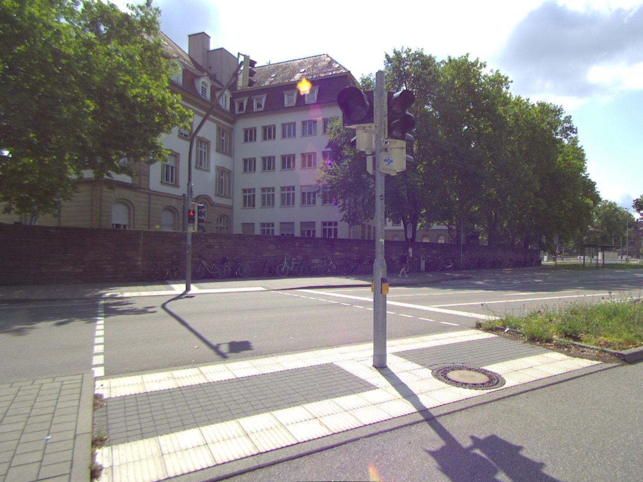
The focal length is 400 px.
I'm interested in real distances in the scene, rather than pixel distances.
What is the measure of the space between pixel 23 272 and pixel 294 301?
1213 cm

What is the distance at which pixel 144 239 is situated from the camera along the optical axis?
18.7m

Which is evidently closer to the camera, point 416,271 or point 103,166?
point 103,166

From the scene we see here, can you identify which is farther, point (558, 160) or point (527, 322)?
point (558, 160)

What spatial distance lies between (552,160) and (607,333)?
94.1 ft

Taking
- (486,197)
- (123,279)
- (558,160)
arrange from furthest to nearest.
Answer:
(486,197) → (558,160) → (123,279)

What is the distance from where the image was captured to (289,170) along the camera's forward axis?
3981 centimetres

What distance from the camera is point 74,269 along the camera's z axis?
17.3m

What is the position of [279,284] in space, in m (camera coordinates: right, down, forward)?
(-1.77, 1.80, 17.13)

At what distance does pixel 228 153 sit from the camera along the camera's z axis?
140 ft

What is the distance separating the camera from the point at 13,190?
18.7m

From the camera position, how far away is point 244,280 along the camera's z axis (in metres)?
18.5

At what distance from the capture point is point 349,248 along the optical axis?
26.4 m

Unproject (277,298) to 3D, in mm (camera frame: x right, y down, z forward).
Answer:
(-1298, 1655, 11975)

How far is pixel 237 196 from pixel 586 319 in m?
38.5

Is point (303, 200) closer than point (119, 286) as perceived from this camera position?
No

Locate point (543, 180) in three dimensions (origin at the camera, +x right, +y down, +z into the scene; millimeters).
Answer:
(20040, -5226, 34791)

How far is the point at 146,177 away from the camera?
108 ft

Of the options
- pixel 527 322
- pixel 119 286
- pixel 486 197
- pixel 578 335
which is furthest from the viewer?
pixel 486 197

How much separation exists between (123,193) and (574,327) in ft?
103

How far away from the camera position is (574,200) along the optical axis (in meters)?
41.0

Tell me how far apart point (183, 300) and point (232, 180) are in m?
32.2

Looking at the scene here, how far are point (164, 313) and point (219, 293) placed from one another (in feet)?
16.0
